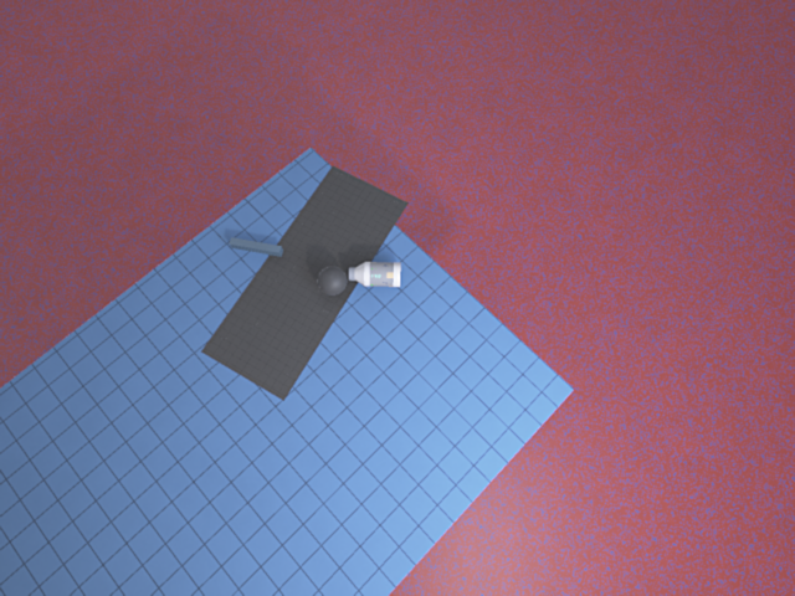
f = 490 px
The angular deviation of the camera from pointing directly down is 19°.
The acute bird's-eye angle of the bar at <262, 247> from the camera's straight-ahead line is 80°.
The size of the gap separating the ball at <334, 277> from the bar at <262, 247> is 11.6 centimetres.
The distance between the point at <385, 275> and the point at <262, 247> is 30.4 centimetres.
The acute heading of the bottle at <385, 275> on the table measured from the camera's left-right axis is 1°.
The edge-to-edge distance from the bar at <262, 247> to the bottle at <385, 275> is 17.2 centimetres.
